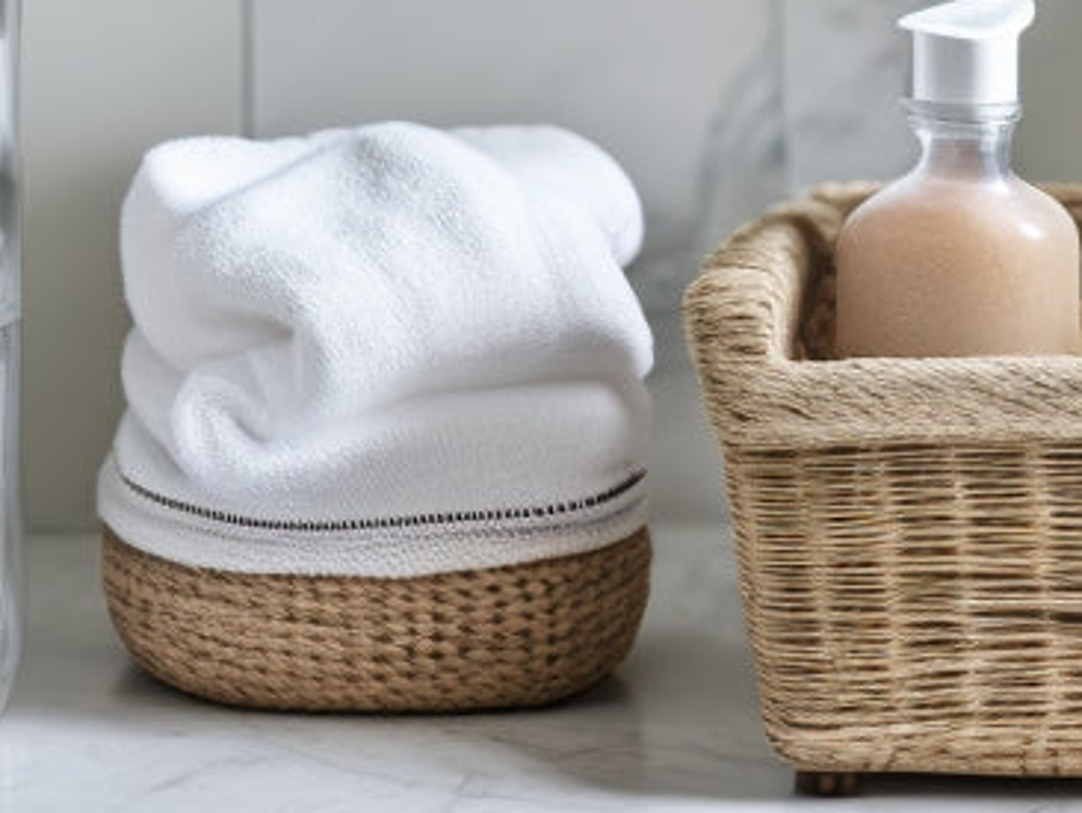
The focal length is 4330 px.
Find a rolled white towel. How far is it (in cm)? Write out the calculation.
Position in the image: (376, 350)
Opposite edges: (122, 373), (642, 326)
Span in the image = sqrt((642 - 122)^2 + (373 - 326)^2) = 522 px
Real span: about 12.3 cm
Depth = focal length * real span / span in the image = 4330 * 12.3 / 522 = 102.0 cm
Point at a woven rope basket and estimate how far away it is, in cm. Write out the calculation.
Position in the image: (382, 628)
Opposite edges: (116, 628), (637, 628)
Span in the image = 637 - 116 = 521 px
Real span: about 12.2 cm
Depth = focal length * real span / span in the image = 4330 * 12.2 / 521 = 101.4 cm
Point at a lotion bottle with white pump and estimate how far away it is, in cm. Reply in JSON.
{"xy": [962, 211], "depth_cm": 99.8}
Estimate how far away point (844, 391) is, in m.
0.948
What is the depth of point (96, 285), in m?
1.175
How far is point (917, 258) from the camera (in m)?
0.997
